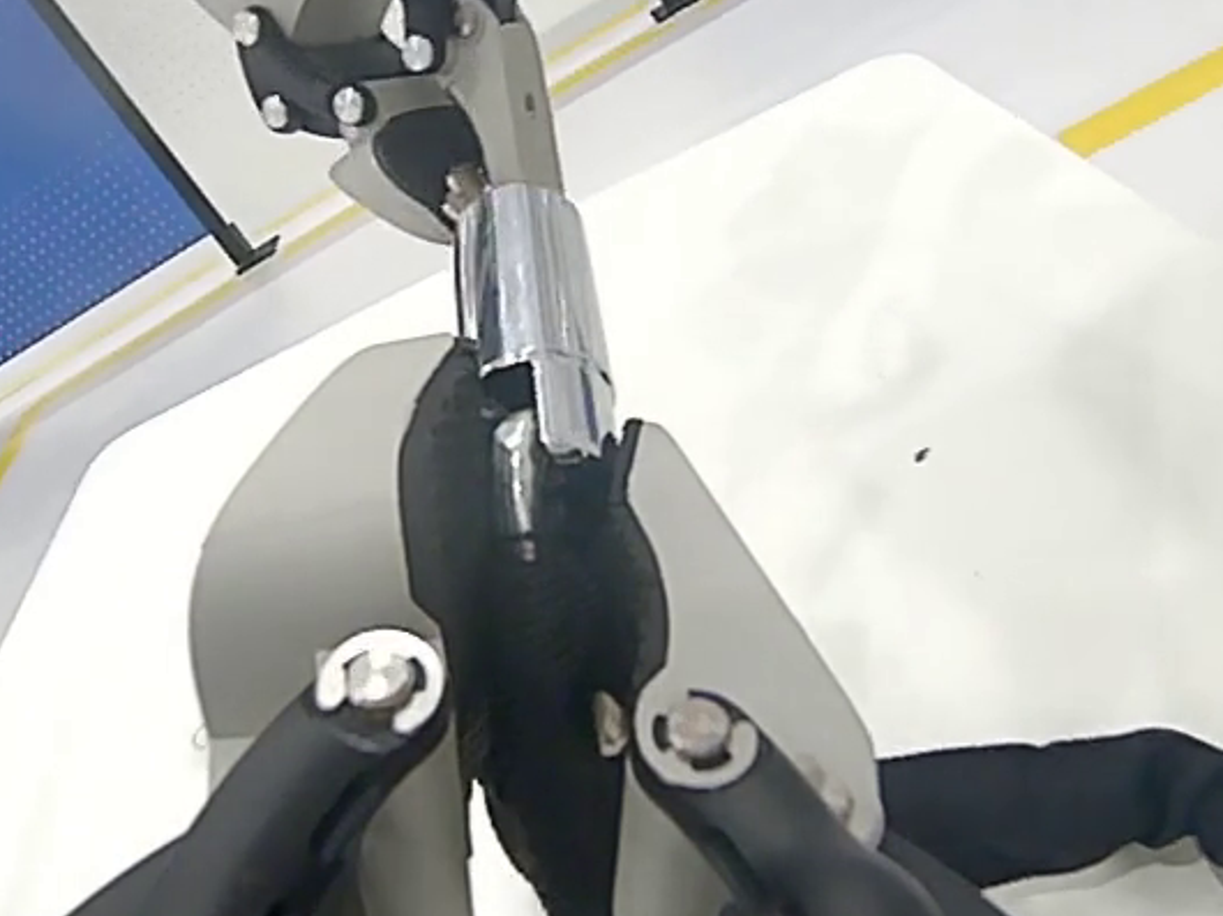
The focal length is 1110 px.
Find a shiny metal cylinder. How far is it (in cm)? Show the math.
Pixel: (531, 317)
Opposite edges: (465, 335), (599, 309)
Apparent size = √((599 − 465)² + (335 − 309)²) = 136 px
Actual size ≈ 1.6 cm
Depth = focal length × actual size ÷ apparent size = 1110 × 1.6 ÷ 136 = 13.1 cm
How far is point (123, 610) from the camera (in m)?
0.494
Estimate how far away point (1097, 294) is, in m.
0.402
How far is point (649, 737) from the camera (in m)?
0.088
